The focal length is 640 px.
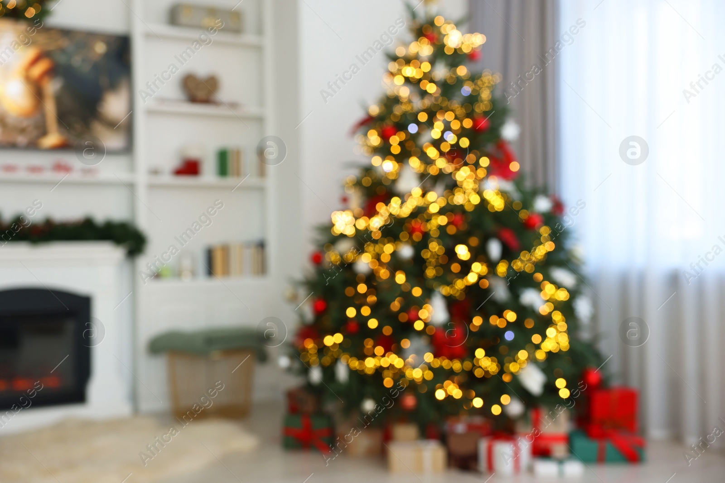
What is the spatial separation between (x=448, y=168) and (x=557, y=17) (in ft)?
4.82

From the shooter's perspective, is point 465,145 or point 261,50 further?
point 261,50

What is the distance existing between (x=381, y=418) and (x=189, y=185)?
232cm

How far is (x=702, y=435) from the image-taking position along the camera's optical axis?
3.14m

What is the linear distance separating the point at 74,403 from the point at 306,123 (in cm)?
225

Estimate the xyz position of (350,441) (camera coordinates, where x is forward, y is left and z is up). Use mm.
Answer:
(3115, 58, -972)

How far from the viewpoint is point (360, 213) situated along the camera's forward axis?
3.21 m

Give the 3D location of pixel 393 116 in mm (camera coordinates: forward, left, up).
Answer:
(3199, -153, 625)

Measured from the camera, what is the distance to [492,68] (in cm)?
429

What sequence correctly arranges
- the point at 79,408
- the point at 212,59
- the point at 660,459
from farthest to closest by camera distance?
the point at 212,59 > the point at 79,408 > the point at 660,459

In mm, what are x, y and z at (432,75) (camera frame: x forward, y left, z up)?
(3223, -352, 837)

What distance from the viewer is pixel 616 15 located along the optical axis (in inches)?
139

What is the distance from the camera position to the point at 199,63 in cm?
452

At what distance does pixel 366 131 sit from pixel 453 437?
5.33 feet

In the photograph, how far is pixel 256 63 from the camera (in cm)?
471

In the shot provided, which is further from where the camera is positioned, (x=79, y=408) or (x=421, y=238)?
(x=79, y=408)

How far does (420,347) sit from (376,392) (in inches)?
12.7

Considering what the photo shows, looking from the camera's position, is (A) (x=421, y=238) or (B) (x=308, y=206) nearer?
(A) (x=421, y=238)

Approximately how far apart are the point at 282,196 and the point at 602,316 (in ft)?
7.35

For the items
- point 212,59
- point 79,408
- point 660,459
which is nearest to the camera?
point 660,459

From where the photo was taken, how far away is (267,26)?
4.62m

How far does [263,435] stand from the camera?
139 inches

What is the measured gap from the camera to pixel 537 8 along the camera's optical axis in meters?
4.00
